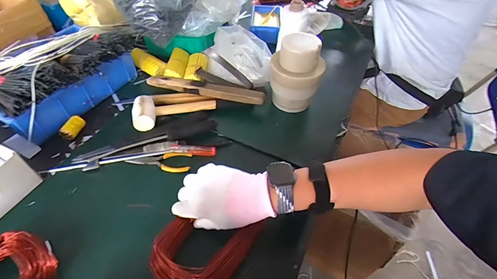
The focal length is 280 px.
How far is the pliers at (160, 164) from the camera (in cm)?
52.1
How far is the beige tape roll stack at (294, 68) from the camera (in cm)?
58.1
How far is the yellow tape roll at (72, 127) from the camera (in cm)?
57.1
